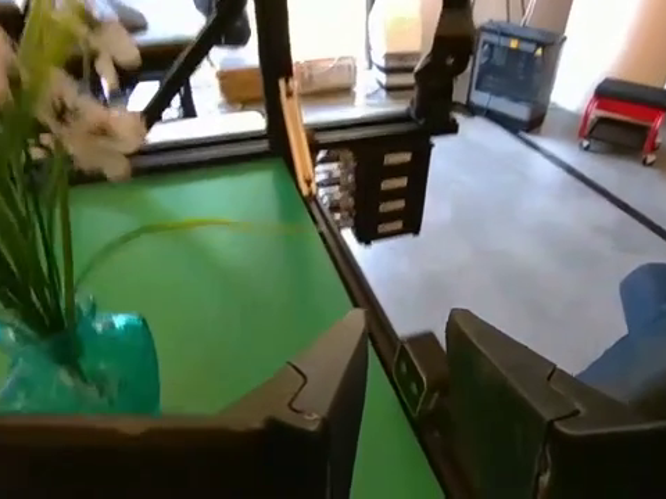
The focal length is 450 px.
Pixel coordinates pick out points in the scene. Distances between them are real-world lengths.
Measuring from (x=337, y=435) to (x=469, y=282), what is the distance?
1712 millimetres

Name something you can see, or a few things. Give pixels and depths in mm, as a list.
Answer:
- teal vase (72,366): 236 mm

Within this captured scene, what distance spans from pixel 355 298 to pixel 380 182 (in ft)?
1.120

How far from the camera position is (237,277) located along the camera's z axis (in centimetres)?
45.6

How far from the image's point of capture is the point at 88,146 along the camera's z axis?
15.4cm

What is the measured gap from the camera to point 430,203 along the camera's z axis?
2155mm

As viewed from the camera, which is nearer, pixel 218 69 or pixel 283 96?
pixel 283 96

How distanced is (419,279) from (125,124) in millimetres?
1612

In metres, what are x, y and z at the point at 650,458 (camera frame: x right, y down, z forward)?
(0.028, 0.019, 0.037)

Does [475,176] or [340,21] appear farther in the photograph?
[340,21]

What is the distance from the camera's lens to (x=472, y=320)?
0.319 ft

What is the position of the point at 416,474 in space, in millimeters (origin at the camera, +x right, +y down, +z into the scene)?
(56, 150, 291)

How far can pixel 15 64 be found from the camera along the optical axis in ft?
0.487

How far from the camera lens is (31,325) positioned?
0.710ft

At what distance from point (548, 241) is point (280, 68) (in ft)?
5.497

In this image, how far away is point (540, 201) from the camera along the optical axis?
2.170 m

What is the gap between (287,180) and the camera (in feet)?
1.996

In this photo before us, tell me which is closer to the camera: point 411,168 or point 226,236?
point 226,236
